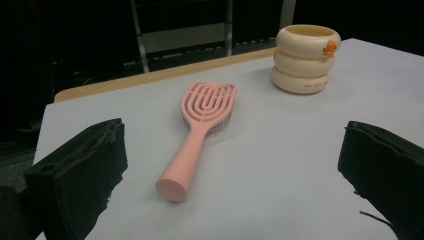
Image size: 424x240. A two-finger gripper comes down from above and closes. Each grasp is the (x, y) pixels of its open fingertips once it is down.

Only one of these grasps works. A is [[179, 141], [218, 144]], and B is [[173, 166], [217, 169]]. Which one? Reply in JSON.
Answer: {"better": "A", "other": "off_balance"}

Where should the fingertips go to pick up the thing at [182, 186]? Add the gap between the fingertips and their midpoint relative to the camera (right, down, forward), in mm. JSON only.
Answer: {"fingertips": [[176, 112], [217, 140]], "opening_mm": 90, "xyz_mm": [-23, 8, 305]}

